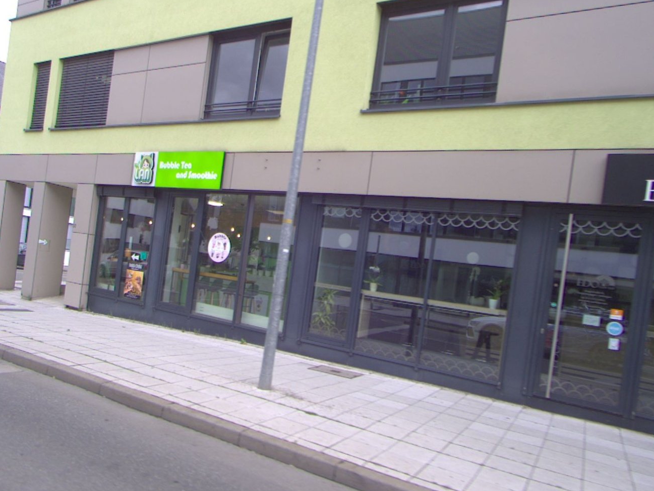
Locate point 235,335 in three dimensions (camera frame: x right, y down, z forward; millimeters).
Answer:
(-1904, 1805, 10171)

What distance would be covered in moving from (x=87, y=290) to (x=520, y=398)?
10.3 m

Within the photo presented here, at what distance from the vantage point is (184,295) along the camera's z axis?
1322 centimetres

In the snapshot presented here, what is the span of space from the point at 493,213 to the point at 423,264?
5.61 m

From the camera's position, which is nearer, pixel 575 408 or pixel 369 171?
pixel 575 408

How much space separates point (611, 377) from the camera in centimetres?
902

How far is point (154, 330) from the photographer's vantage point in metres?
10.3

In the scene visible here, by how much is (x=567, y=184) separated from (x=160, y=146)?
839 centimetres

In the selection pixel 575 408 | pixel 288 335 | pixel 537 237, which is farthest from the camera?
pixel 288 335

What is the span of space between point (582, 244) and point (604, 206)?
3.97m

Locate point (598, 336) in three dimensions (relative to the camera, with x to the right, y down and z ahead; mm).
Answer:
(4832, 1572, 9172)

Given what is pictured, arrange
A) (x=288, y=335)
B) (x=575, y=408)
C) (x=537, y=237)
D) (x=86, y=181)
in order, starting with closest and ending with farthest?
(x=575, y=408), (x=537, y=237), (x=288, y=335), (x=86, y=181)

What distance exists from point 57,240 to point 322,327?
897cm

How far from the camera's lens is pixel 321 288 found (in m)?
10.4

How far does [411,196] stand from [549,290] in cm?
254

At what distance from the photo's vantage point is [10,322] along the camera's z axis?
8984 mm

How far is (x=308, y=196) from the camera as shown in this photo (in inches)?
379

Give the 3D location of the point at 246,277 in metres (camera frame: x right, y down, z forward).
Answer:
(-1.70, 0.64, 10.27)

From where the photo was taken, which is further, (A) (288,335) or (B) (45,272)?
(B) (45,272)

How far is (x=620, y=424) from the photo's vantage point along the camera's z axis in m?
6.96

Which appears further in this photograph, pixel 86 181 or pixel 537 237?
pixel 86 181

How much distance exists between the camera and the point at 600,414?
279 inches

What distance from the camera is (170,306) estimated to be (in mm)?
11071
